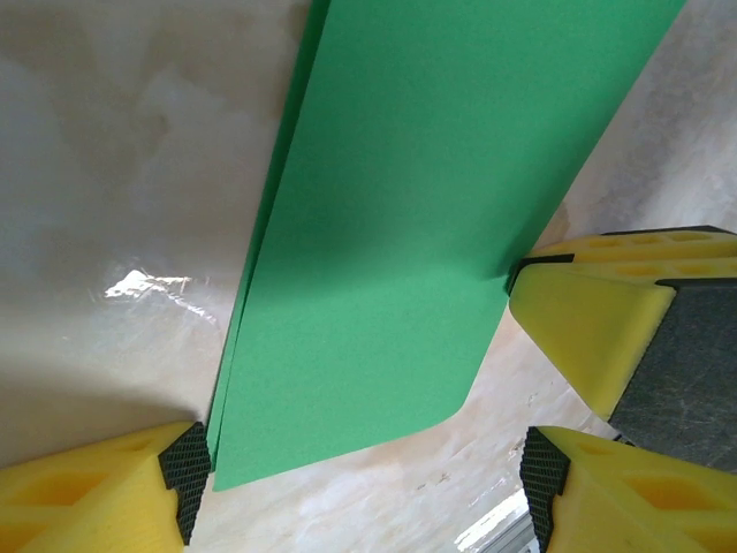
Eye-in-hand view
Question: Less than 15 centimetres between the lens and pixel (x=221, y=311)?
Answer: yep

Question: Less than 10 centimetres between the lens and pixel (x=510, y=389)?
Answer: nope

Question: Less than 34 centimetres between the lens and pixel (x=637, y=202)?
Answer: yep

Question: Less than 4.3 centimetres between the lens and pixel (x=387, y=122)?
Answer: nope

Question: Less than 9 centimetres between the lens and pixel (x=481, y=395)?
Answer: nope

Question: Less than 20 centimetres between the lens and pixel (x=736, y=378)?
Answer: yep

